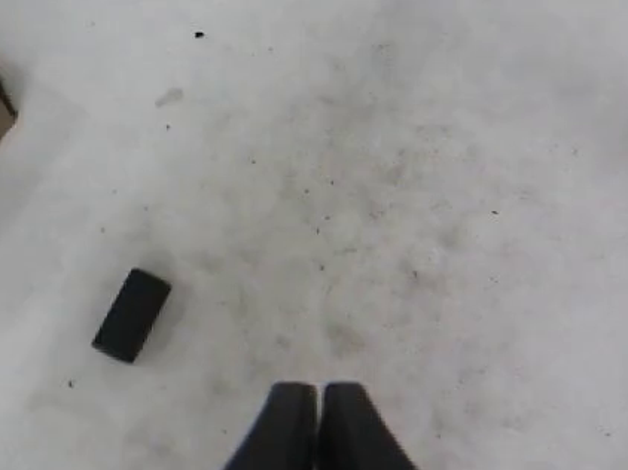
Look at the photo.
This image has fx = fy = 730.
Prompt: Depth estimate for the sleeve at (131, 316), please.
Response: 28.6 cm.

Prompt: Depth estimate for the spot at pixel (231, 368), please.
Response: 29.8 cm.

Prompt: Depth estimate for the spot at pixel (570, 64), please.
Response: 34.4 cm.

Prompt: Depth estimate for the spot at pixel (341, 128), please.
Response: 32.9 cm.

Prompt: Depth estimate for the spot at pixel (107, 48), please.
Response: 33.2 cm.

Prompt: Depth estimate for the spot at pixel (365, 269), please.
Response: 31.2 cm.

